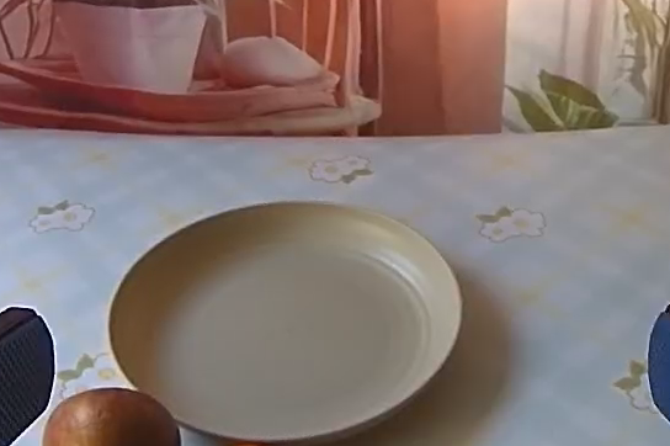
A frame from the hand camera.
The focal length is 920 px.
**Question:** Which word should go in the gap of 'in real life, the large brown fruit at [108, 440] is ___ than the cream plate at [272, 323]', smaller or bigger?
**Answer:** smaller

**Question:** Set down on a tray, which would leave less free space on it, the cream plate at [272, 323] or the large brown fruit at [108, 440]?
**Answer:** the cream plate

